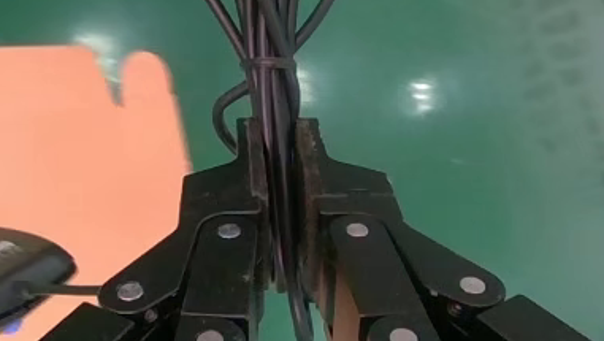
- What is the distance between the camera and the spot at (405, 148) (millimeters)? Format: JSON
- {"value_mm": 1000}
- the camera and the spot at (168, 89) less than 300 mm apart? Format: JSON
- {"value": false}
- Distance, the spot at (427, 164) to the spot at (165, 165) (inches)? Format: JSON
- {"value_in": 22.4}
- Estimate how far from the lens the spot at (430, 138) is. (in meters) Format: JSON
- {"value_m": 1.062}
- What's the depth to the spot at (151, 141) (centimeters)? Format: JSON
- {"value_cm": 54.6}
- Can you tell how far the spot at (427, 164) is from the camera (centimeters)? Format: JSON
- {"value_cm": 104.1}
